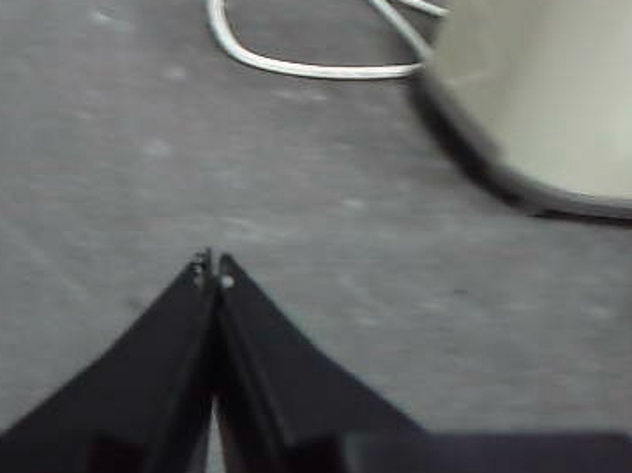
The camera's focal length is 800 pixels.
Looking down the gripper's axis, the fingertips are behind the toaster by 24.5 cm.
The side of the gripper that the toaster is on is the right.
